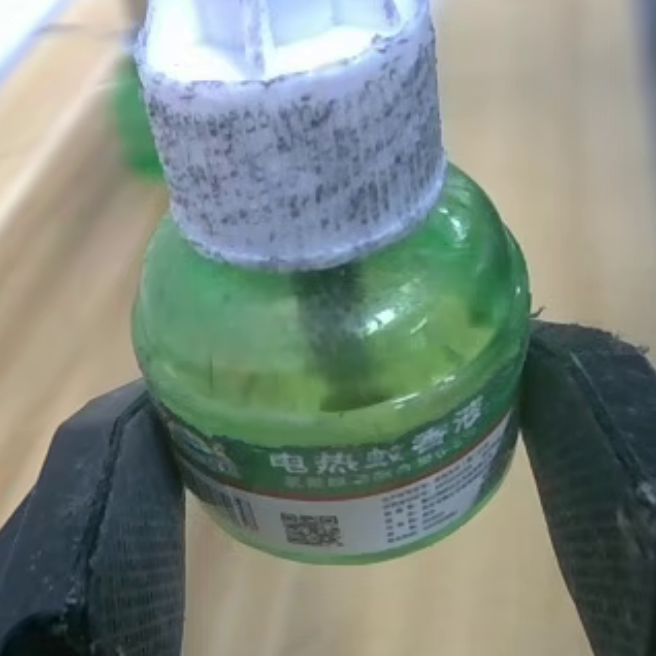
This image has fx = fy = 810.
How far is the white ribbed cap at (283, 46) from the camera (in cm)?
6.3
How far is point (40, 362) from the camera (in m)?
0.236
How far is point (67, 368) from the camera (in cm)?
23.4
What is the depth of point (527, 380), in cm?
8.7
